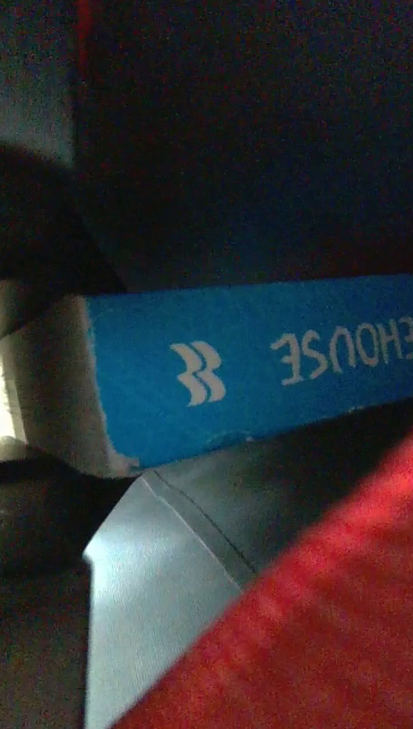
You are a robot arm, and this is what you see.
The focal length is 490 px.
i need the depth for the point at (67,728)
Approximately 1.3 in
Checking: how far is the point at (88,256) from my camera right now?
Approximately 3.4 in
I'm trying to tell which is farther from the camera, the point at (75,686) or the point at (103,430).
The point at (103,430)
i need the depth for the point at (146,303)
Approximately 3.1 in
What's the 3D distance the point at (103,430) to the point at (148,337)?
Approximately 0.7 in
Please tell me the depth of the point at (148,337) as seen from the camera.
Approximately 3.1 in
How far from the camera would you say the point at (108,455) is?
Approximately 2.8 in
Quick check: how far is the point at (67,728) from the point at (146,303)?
Approximately 2.3 in
